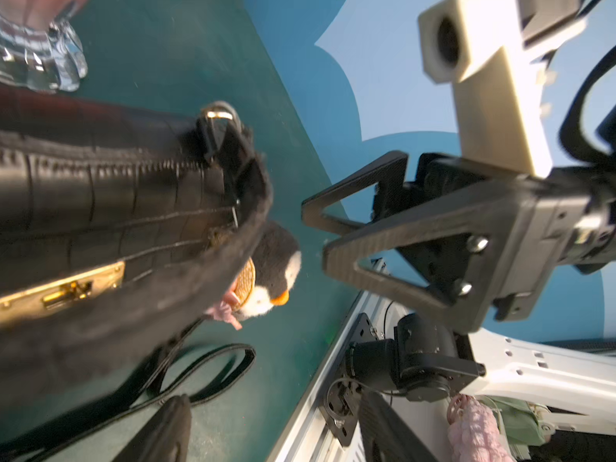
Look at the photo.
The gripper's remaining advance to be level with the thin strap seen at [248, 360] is 11.0 centimetres.
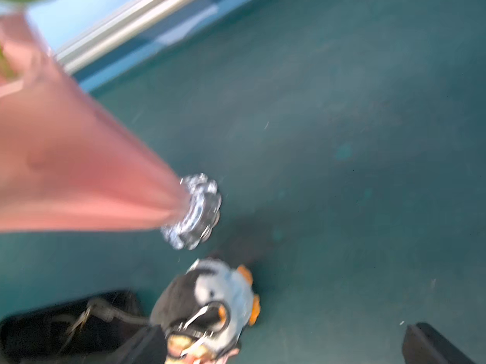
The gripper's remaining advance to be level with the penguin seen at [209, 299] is 9.5 centimetres.
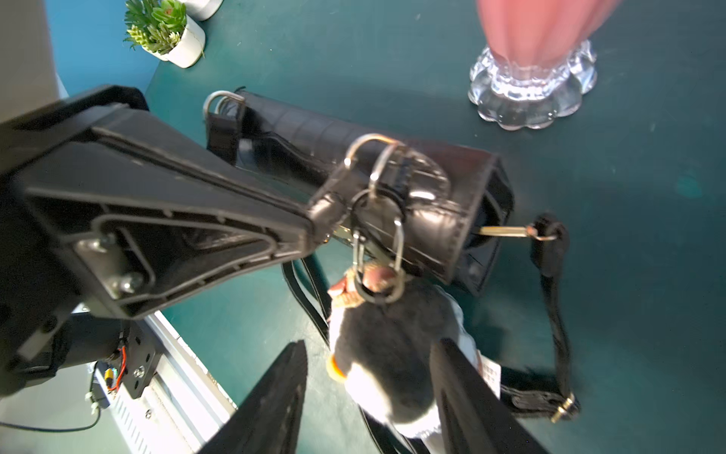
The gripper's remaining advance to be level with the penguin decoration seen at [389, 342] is 2.1 centimetres.
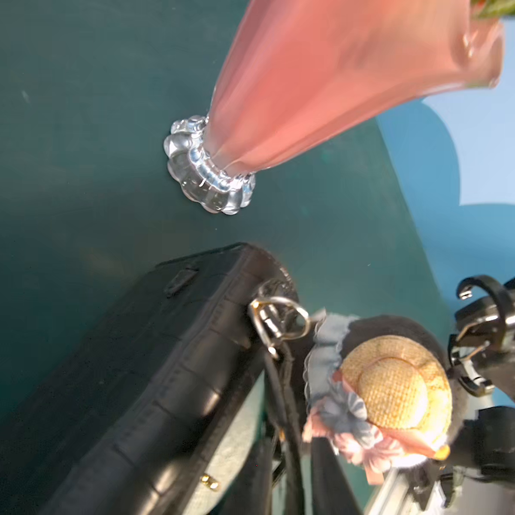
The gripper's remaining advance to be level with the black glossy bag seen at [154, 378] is 0.8 centimetres.
